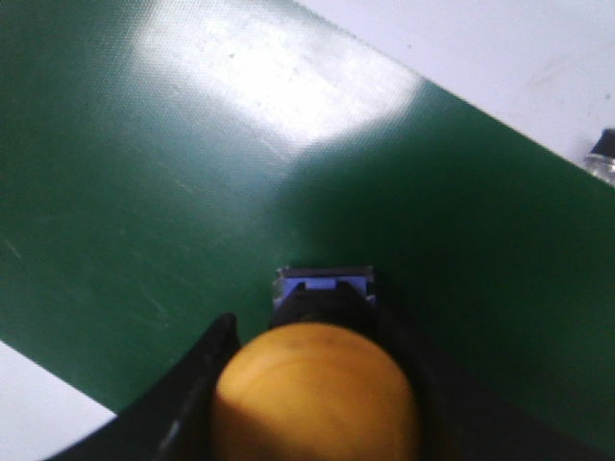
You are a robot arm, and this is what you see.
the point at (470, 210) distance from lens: 15 cm
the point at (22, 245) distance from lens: 16 cm
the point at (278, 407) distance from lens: 8 cm
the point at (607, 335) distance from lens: 15 cm
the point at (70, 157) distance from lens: 16 cm
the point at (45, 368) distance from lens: 16 cm
